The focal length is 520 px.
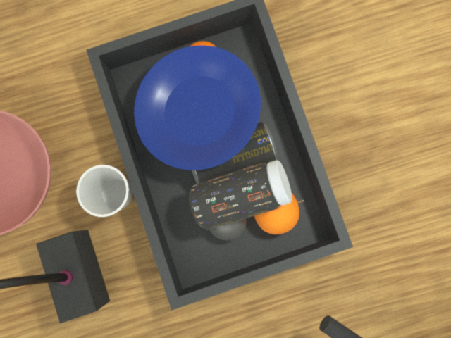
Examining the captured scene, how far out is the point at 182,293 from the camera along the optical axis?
28.32 inches

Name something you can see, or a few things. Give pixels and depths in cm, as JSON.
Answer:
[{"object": "jar", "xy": [239, 195], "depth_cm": 65.4}, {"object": "plate", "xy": [197, 108], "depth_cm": 72.6}]

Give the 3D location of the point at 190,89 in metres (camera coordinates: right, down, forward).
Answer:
(-0.050, -0.113, 0.733)

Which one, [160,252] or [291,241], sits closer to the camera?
[160,252]

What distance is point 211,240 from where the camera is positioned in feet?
2.533

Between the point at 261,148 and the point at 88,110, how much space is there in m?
0.279

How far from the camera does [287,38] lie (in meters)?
0.802

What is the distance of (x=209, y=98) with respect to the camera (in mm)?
726

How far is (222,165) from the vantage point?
0.718 m

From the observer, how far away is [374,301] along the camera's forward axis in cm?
76.7

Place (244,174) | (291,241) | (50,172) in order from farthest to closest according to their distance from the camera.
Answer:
(291,241), (50,172), (244,174)

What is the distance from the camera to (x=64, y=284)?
2.232ft

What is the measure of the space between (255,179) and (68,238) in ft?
0.867

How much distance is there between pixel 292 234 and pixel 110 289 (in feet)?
0.931

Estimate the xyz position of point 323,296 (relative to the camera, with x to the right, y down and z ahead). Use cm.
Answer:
(14.5, 19.0, 76.7)

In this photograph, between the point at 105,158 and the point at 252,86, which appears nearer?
the point at 252,86

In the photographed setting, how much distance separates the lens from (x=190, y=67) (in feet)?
2.405

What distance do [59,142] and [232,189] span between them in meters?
0.301
